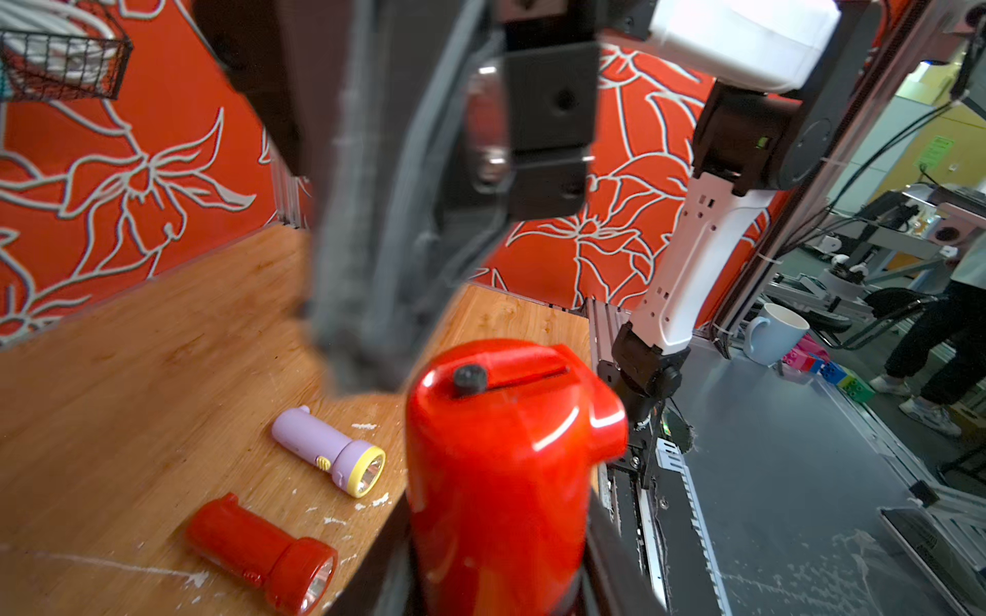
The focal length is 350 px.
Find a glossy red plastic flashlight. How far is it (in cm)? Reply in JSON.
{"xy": [515, 418], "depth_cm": 6.0}
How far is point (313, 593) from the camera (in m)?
0.269
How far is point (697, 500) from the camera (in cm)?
43.6
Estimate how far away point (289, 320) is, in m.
0.536
